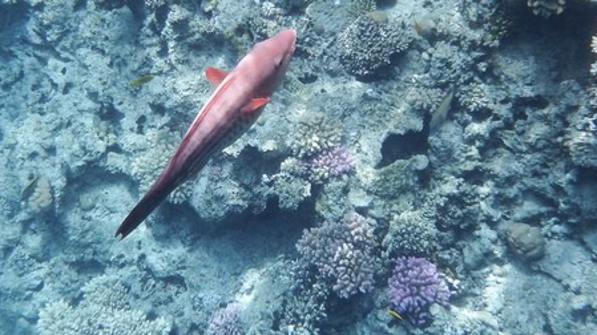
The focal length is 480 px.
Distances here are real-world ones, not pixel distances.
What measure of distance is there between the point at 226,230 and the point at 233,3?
10.5 ft

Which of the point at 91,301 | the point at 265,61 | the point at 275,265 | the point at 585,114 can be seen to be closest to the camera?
the point at 265,61

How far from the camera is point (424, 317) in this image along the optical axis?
5.69 metres

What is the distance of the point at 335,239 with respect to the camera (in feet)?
18.9

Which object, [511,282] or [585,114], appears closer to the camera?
[585,114]

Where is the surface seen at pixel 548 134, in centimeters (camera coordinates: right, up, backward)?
(266, 36, -506)

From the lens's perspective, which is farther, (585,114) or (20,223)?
(20,223)

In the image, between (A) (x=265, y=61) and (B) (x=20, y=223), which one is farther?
(B) (x=20, y=223)

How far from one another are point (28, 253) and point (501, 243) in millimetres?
8343

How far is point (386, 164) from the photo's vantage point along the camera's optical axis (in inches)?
234

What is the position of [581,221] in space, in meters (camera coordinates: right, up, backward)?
(2.98, -0.56, -5.05)

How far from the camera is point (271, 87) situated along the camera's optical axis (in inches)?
124

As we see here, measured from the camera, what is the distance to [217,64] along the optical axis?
21.5ft

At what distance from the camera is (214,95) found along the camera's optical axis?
2934mm

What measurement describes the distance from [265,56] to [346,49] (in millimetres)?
3100

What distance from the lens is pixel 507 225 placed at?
5.43m

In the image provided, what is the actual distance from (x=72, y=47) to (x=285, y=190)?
516 centimetres

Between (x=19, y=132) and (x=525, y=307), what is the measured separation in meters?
8.82

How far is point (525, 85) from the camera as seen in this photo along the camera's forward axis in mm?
5170

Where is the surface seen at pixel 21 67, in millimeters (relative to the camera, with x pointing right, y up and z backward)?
(-5518, 2019, -9486)

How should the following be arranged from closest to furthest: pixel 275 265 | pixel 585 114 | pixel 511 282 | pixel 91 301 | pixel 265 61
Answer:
pixel 265 61 → pixel 585 114 → pixel 511 282 → pixel 275 265 → pixel 91 301

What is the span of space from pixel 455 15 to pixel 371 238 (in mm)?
2834

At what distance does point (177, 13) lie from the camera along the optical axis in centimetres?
662
